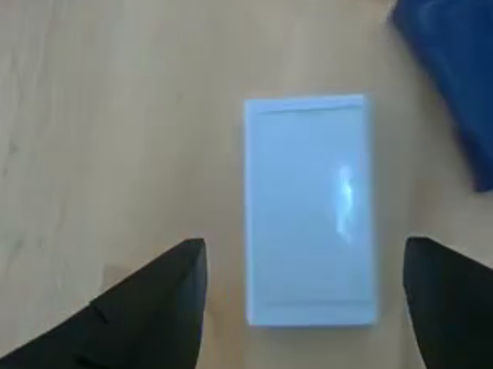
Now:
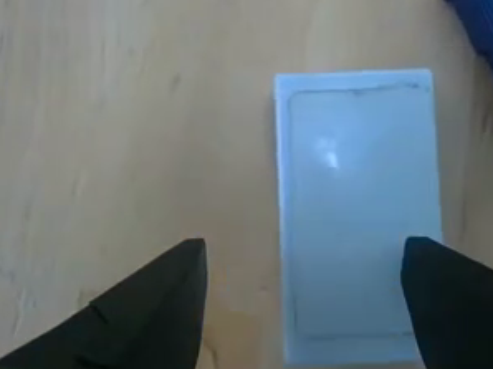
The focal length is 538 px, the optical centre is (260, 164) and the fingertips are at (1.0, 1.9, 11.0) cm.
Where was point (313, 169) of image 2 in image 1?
[273, 175]
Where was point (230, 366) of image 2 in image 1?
[226, 326]
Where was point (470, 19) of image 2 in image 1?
[413, 41]
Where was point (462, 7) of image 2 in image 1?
[406, 32]
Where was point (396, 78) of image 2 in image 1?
[337, 102]
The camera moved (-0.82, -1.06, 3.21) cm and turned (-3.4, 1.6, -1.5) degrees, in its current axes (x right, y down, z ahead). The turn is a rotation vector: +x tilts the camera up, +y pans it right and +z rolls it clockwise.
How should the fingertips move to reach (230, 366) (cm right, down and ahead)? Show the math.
Same point in image 1: (226, 326)
Lens distortion: small
Corrected for the turn = (226, 326) rotated by (3.4, -1.6, 1.5) degrees = (208, 291)
Disparity in y = 291 - 366 = -75 px
Pixels from centre = 291 - 164 = 127 px
Depth = (focal length * move down - pixels from centre * move ahead) / disparity = (538 * (-1.06) - 127 * 3.21) / (-75) = (-570.28 - 407.67) / (-75) = -977.95 / (-75) = 13.0 cm
Right of the camera = (x - centre x) * depth / focal length = (230 - 260) * 13.0 / 538 = -0.7 cm
Down from the camera = (y - centre y) * depth / focal length = (366 - 164) * 13.0 / 538 = 4.9 cm
From the fingertips = (right, down, depth) - fingertips = (-0.7, 4.9, 13.0) - (1.0, 1.9, 11.0) = (-1.7, 3.0, 2.0) cm
Between the fingers? no
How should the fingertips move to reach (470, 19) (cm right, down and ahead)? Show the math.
Same point in image 1: (413, 41)
Lens distortion: small
Corrected for the turn = (413, 41) rotated by (3.4, -1.6, 1.5) degrees = (403, 12)
Disparity in x = 403 - 470 = -67 px
Pixels from centre = 403 - 260 = 143 px
Depth = (focal length * move right - pixels from centre * move ahead) / disparity = (538 * (-0.82) - 143 * 3.21) / (-67) = (-441.16 - 459.03) / (-67) = -900.19 / (-67) = 13.4 cm
Right of the camera = (x - centre x) * depth / focal length = (470 - 260) * 13.4 / 538 = 5.2 cm
Down from the camera = (y - centre y) * depth / focal length = (19 - 164) * 13.4 / 538 = -3.6 cm
From the fingertips = (right, down, depth) - fingertips = (5.2, -3.6, 13.4) - (1.0, 1.9, 11.0) = (4.2, -5.5, 2.4) cm
Between the fingers? no
